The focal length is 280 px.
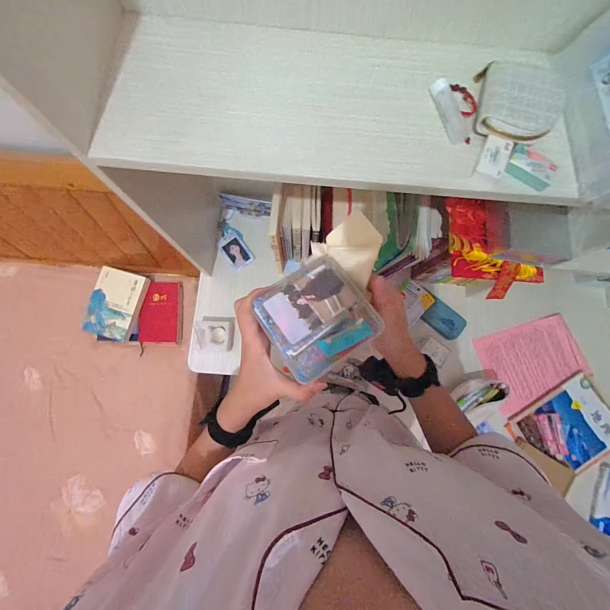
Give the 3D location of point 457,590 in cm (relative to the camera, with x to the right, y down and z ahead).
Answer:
(8.9, 16.7, 16.6)

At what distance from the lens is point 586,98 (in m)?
0.343

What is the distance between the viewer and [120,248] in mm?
947

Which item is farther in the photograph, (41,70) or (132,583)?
(41,70)

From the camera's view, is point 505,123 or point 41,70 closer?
point 41,70

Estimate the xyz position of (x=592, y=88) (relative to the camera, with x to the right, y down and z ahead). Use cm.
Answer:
(34.2, -25.8, 33.8)

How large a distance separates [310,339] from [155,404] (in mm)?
999

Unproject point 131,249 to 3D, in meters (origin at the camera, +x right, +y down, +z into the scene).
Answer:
(-0.584, -0.188, 0.956)

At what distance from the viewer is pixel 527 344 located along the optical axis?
79.3 cm

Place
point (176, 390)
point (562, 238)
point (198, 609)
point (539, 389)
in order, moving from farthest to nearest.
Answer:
point (176, 390)
point (539, 389)
point (562, 238)
point (198, 609)

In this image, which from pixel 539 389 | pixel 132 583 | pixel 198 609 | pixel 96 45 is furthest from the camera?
pixel 539 389

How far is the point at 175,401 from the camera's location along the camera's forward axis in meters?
1.047

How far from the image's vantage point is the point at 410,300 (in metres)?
0.776

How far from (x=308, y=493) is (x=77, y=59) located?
1.660 ft

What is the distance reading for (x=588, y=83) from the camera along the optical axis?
0.340 metres

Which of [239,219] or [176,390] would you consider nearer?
[239,219]

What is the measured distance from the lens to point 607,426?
2.380ft

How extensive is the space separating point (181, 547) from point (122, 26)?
561mm

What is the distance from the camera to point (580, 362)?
2.510 ft

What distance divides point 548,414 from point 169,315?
3.948 feet

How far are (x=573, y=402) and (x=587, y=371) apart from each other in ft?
0.303

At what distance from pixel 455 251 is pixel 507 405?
1.594 feet

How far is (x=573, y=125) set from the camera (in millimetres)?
355
